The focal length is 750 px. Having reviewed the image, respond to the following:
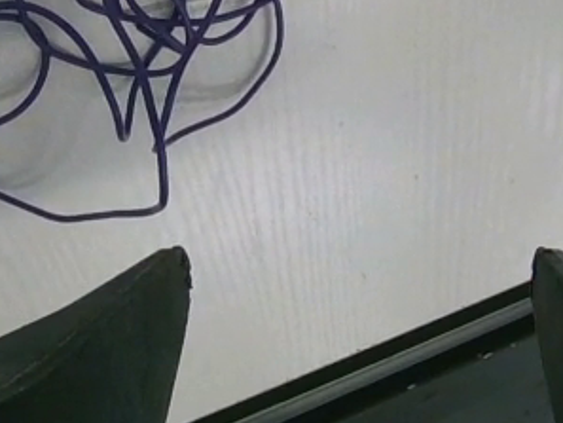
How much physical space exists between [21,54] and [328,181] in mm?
102

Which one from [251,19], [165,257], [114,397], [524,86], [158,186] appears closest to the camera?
[114,397]

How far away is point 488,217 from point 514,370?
0.109 metres

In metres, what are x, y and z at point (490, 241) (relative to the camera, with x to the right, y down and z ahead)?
(0.085, 0.012, 0.296)

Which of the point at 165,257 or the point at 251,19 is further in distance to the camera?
the point at 251,19

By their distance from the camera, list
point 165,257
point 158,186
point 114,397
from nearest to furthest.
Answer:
point 114,397 < point 165,257 < point 158,186

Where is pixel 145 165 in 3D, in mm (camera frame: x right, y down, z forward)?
(-38, -13, 217)

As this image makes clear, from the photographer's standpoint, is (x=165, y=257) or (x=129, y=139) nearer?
(x=165, y=257)

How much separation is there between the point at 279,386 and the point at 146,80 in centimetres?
14.8

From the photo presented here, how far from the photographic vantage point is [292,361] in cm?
29.3

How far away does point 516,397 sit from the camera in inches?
14.70

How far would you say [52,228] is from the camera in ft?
0.715

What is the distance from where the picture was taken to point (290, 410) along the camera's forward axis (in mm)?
314

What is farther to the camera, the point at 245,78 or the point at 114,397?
the point at 245,78

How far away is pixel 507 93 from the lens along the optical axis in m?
0.251

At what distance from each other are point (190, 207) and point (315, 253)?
5.3cm

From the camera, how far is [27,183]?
20.7 cm

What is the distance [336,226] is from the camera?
0.849 ft

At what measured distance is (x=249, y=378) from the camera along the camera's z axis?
290 mm

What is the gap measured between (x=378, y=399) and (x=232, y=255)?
4.80 inches

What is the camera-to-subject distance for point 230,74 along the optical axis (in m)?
0.208

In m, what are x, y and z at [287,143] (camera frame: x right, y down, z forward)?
(0.002, -0.021, 0.229)

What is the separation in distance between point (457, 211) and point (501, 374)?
0.118m
